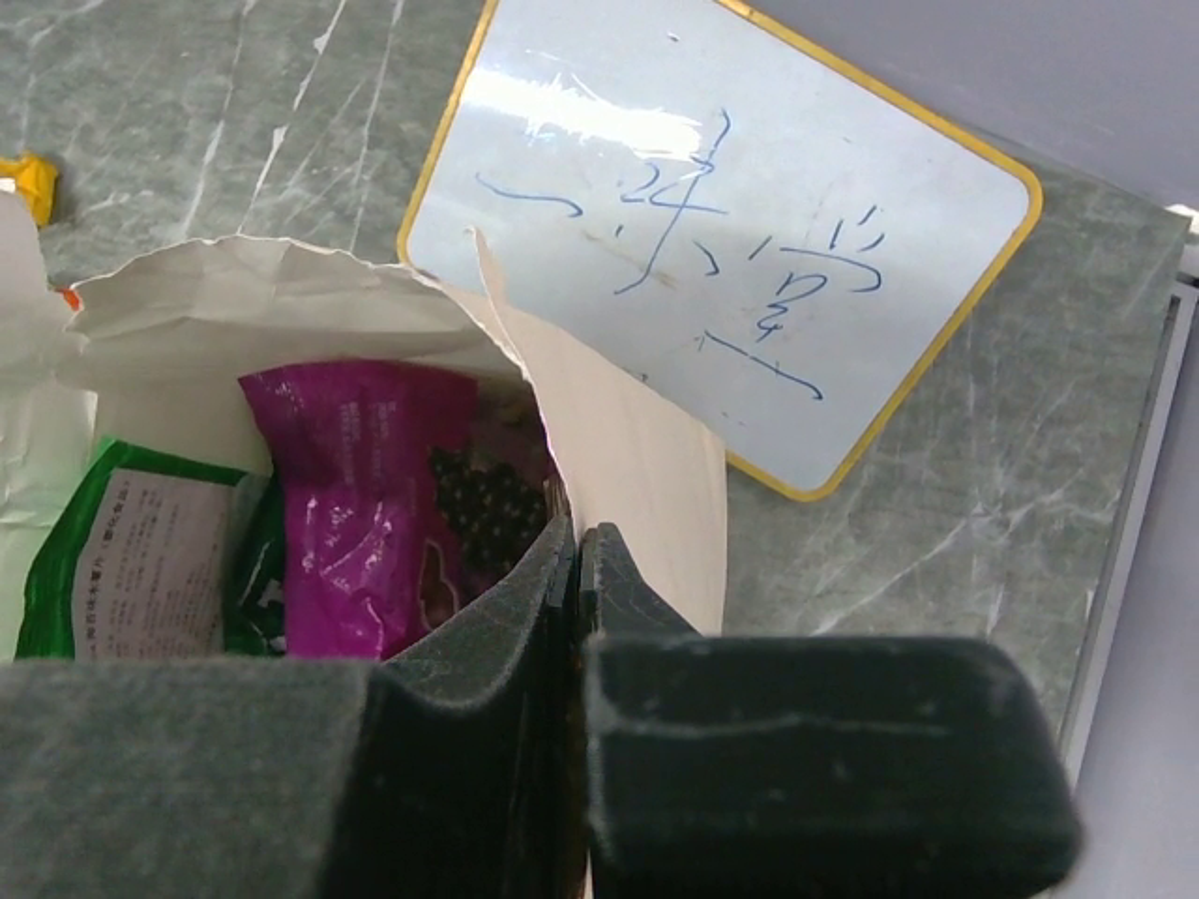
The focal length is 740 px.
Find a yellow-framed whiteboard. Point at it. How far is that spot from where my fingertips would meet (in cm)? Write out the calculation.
Where the fingertips would meet: at (598, 527), depth ≈ 14.9 cm
Yellow-framed whiteboard: at (731, 246), depth ≈ 40.0 cm
Forward = object depth − fingertip depth = 40.0 − 14.9 = 25.1 cm
Right of the fingertips ≈ 6.7 cm
Down from the fingertips ≈ -12.4 cm
Total distance = √(forward² + right² + down²) = √(25.1² + 6.7² + (-12.4)²) = 28.8 cm
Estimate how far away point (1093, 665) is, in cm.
46.5
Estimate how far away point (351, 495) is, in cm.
29.2
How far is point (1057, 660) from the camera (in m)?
0.456
